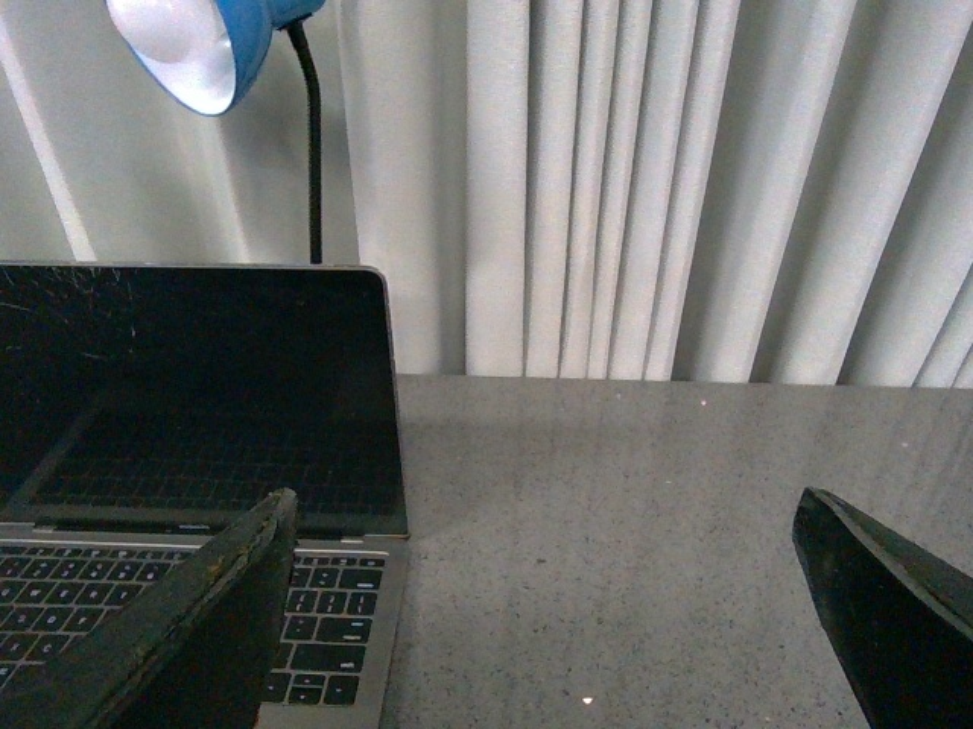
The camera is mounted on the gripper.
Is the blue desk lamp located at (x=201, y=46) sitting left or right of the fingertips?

The answer is left.

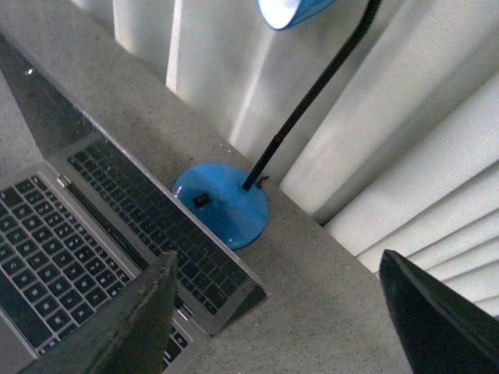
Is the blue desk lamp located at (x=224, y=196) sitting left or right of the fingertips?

The answer is left.

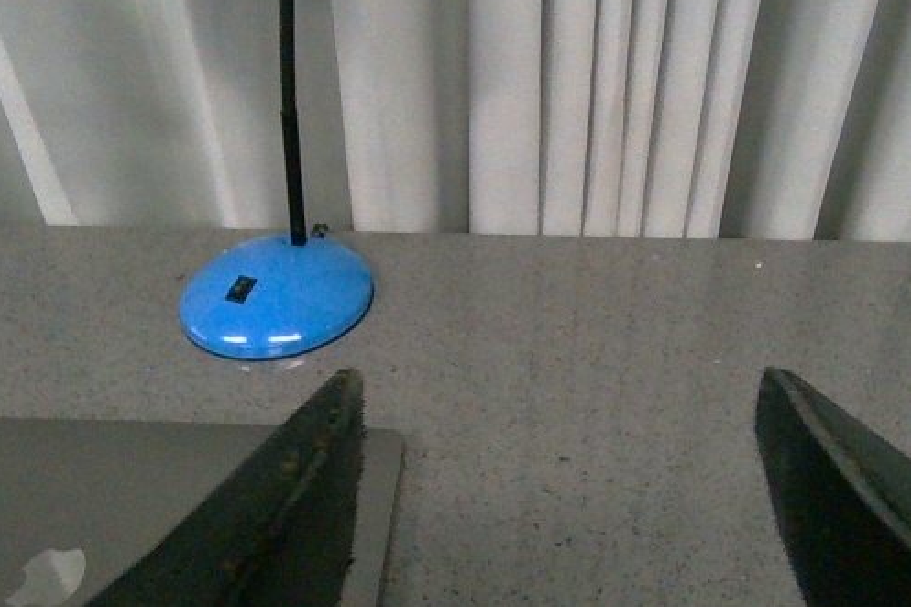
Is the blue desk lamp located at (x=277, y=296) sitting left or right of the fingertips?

The answer is left.

